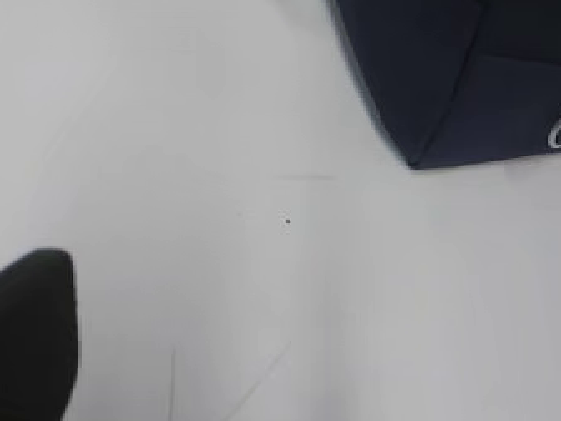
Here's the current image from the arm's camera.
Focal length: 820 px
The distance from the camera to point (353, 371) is 39.1 cm.
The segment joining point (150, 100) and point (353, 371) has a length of 19.5 cm.
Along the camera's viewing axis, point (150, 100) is 47.6 cm out.
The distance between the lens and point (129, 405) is 38.7 cm.
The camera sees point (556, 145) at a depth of 43.3 cm.
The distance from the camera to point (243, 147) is 45.8 cm.
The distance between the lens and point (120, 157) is 45.6 cm.
